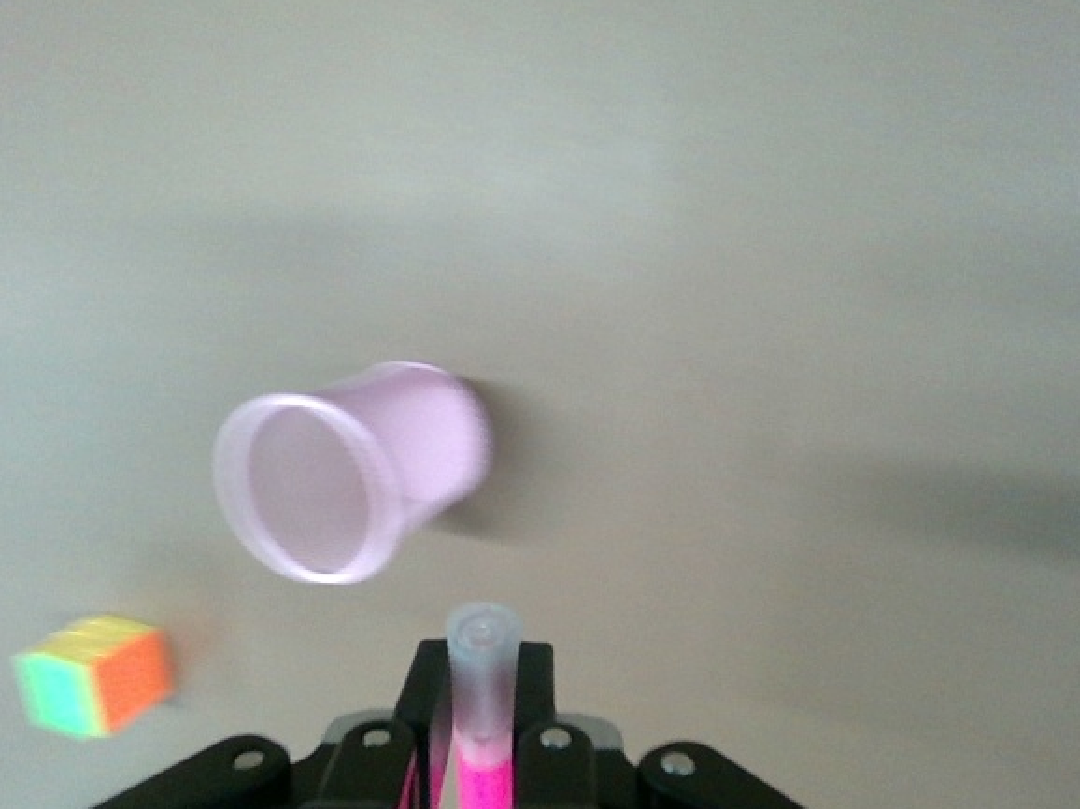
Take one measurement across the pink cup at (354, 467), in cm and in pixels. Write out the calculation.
Real span ≈ 8.6 cm
Edge pixels: (332, 385), (381, 567)
Span in pixels = √((381 - 332)² + (567 - 385)²) = 188 px
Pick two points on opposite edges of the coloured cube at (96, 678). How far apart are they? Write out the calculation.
Real span ≈ 8.4 cm
Edge pixels: (82, 621), (109, 732)
Span in pixels = √((109 - 82)² + (732 - 621)²) = 114 px
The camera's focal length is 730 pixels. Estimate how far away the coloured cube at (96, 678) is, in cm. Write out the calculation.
Distance = focal length · real span / span in pixels = 730 · 8.4 / 114 = 53.8 cm
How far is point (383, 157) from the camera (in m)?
0.372
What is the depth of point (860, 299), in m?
0.308
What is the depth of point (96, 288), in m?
0.474
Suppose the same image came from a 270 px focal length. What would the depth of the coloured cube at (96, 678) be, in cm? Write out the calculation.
Distance = focal length · real span / span in pixels = 270 · 8.4 / 114 = 19.9 cm
